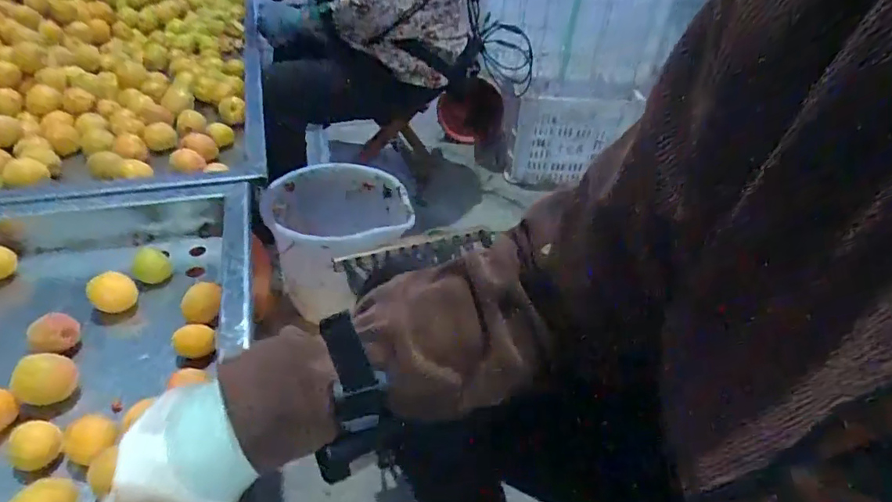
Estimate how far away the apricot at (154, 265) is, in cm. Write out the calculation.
Endpoints: (130, 267), (173, 267)
Real size ≈ 4.6 cm
Size in pixels = 173 - 130 = 43 px
Focal length ≈ 530 px
Depth = focal length · real size / size in pixels = 530 · 4.6 / 43 = 56.7 cm
